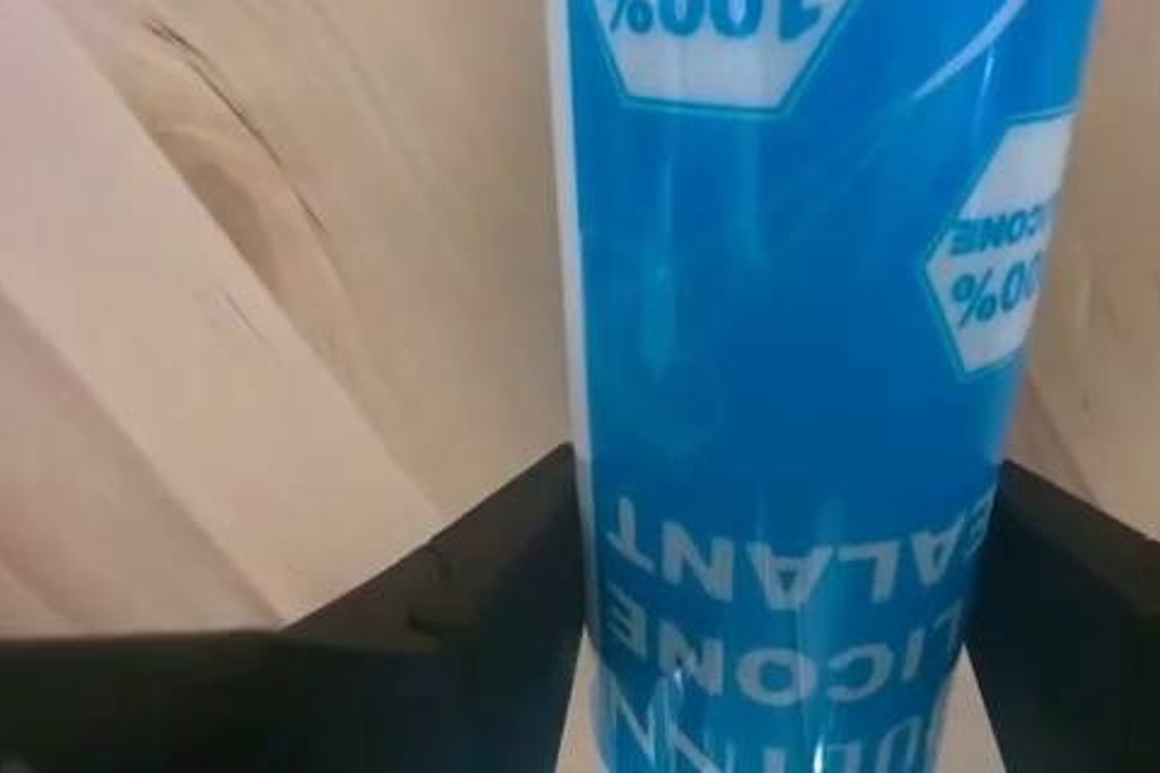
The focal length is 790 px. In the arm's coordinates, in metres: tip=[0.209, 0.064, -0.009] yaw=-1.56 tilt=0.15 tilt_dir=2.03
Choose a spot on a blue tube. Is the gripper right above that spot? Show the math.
Blue tube: at (803, 266)
Where the gripper would land: (763, 476)
Gap right in the picture ≈ 0.003 m
Gap up in the picture ≈ 0.041 m
Picture right, in the arm's axes = (cos(yaw), sin(yaw)) = (cos(-1.56), sin(-1.56)) = (0.011, -1.000)
Picture up, in the arm's axes = (-sin(yaw), cos(yaw)) = (1.000, 0.011)
Move = gap right · picture right + gap up · picture up = 0.003 · (0.011, -1.000) + 0.041 · (1.000, 0.011) = (0.041, -0.003) m
Goal = tip + move = (0.209, 0.064) + (0.041, -0.003) = (0.250, 0.061) m
Length of the move = √(0.041² + (-0.003)²) = 0.041 m
Lined up (within 0.02 m)? 0.041 ≥ 0.02, so no
